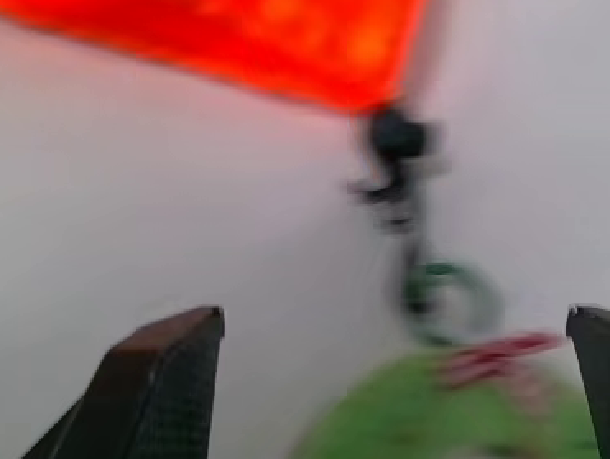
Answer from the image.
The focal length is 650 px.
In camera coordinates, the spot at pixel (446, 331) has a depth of 5.8 inches.
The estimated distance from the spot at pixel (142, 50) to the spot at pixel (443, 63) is 3.3 inches.
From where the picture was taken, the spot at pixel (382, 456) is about 5.1 inches away.
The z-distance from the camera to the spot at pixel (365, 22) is 7.2 inches.
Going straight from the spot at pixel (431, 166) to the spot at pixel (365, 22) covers 1.8 inches.
